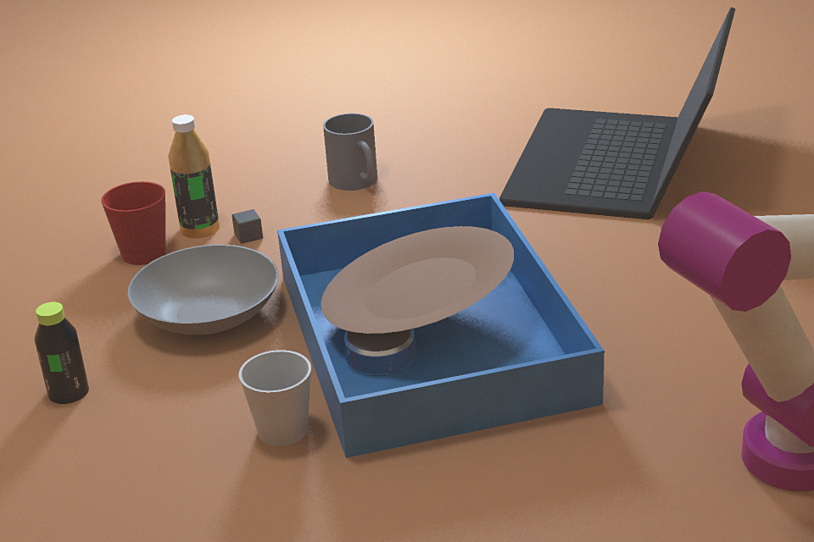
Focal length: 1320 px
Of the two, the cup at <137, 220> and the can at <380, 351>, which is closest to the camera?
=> The can is closer.
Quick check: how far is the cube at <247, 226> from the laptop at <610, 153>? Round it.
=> approx 2 feet
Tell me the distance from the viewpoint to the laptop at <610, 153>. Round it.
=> Looks like 7 feet.
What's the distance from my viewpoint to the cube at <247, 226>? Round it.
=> About 6 feet.
